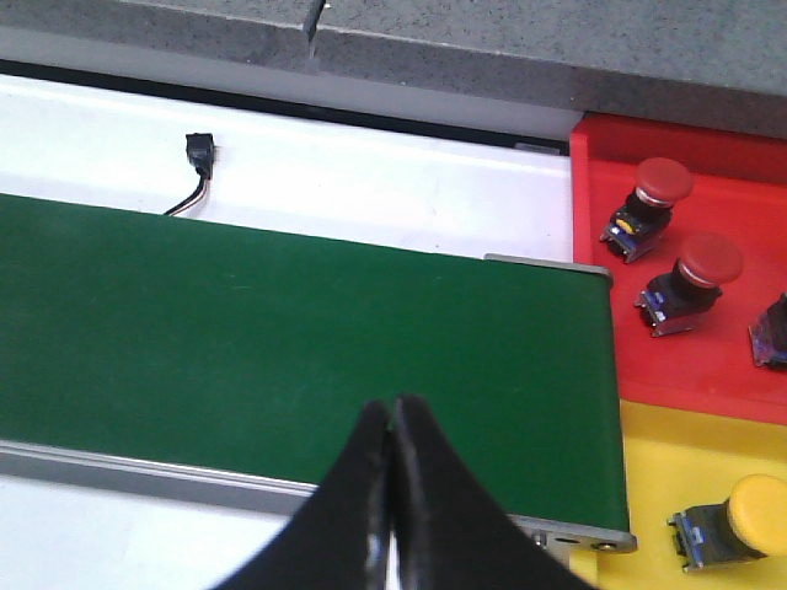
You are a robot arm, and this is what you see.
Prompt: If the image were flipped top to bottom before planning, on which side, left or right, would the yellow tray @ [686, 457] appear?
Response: Right.

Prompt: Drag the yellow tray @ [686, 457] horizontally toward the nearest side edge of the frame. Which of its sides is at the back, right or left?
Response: Left.

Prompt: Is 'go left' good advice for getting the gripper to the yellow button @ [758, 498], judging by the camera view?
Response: No.

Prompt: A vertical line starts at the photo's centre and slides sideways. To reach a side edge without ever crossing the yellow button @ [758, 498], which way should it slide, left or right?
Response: Left.

